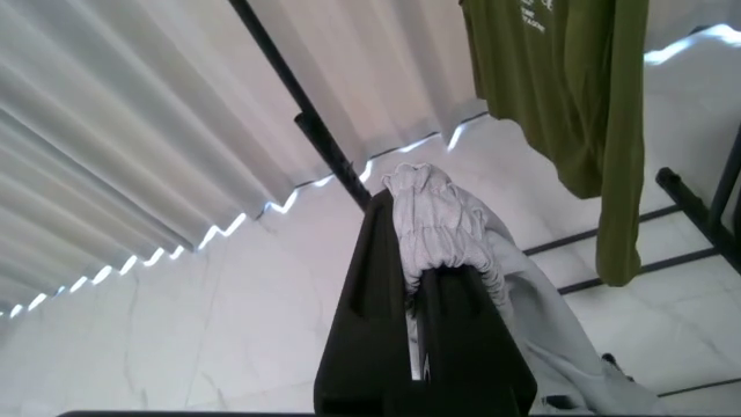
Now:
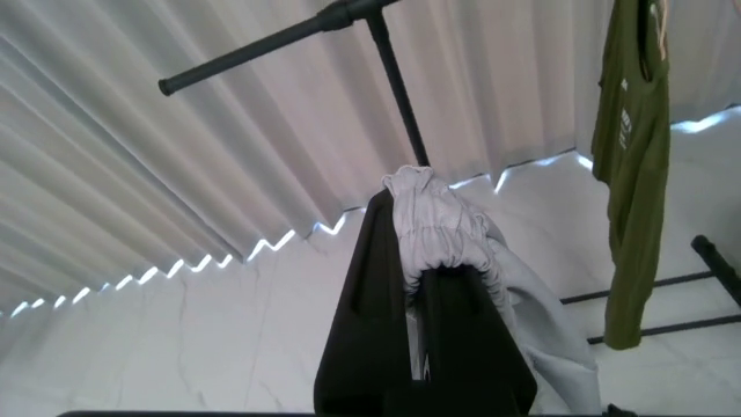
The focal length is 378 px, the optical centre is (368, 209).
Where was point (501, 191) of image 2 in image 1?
[455, 148]
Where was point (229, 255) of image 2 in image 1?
[180, 245]
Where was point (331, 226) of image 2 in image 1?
[281, 203]
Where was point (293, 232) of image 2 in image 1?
[244, 215]
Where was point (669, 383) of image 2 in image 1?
[633, 333]
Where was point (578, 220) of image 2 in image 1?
[535, 169]
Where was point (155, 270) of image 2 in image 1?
[109, 268]
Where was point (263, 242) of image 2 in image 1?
[214, 229]
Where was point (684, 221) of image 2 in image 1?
[653, 154]
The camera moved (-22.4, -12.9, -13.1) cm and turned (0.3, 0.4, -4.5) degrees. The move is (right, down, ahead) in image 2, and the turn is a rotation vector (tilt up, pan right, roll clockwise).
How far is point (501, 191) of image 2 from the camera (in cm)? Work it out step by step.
In image 1: (455, 148)
Lens distortion: small
Corrected for the turn = (455, 148) rotated by (-0.3, -0.4, 4.5) degrees = (457, 157)
Disparity in x = 457 - 501 = -44 px
Pixels from centre = 457 - 368 = 89 px
Depth = (focal length * move right - pixels from centre * move ahead) / disparity = (378 * (-22.4) - 89 * (-13.1)) / (-44) = (-8467.2 - (-1165.9)) / (-44) = -7301.3 / (-44) = 165.9 cm
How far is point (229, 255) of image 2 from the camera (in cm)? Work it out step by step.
In image 1: (180, 245)
Lens distortion: small
Corrected for the turn = (180, 245) rotated by (-0.3, -0.4, 4.5) degrees = (174, 232)
Disparity in x = 174 - 229 = -55 px
Pixels from centre = 174 - 368 = -194 px
Depth = (focal length * move right - pixels from centre * move ahead) / disparity = (378 * (-22.4) - (-194) * (-13.1)) / (-55) = (-8467.2 - 2541.4) / (-55) = -11008.6 / (-55) = 200.2 cm
